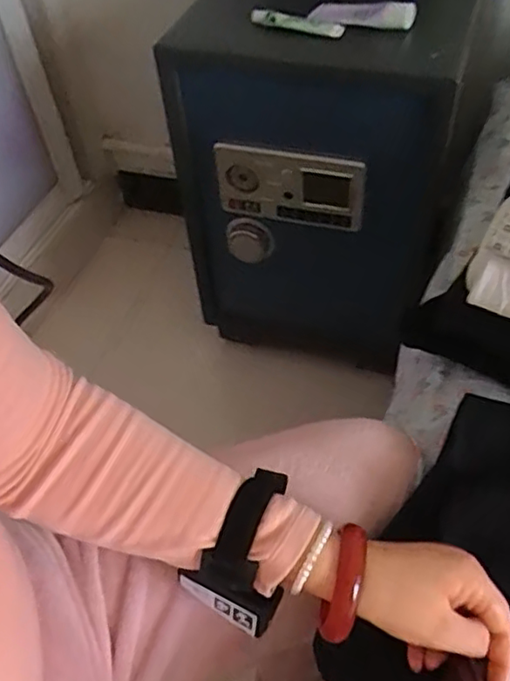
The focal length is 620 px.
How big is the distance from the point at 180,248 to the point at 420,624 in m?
1.21

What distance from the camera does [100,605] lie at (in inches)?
18.07

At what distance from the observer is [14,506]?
15.20 inches

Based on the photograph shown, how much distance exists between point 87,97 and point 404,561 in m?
1.18

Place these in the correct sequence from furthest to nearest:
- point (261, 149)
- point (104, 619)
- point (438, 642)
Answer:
1. point (261, 149)
2. point (104, 619)
3. point (438, 642)

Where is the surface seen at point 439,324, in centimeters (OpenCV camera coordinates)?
(17.3, -1.5, 57.6)

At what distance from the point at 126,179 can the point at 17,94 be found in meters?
0.34

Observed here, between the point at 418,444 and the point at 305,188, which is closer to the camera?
the point at 418,444

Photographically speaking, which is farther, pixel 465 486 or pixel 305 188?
pixel 305 188

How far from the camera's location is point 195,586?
42.9 cm

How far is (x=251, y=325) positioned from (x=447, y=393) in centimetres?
54.8

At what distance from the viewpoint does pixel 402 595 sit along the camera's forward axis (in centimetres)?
36.2

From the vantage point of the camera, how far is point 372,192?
1151 mm

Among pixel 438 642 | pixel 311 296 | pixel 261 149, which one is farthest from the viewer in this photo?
pixel 311 296

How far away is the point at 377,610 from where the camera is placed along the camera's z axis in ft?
1.20

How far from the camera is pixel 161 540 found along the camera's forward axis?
382 millimetres

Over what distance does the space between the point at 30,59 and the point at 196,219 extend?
458 mm

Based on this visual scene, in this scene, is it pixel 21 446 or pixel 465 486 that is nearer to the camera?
pixel 21 446

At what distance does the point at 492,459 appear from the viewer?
0.49 metres

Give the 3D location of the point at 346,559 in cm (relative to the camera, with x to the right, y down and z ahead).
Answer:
(5.6, 13.5, 38.0)

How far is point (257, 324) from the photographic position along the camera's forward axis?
108.5 centimetres

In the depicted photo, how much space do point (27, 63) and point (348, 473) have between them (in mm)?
993

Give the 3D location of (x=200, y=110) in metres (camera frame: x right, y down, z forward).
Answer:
(-0.074, -0.317, 0.859)
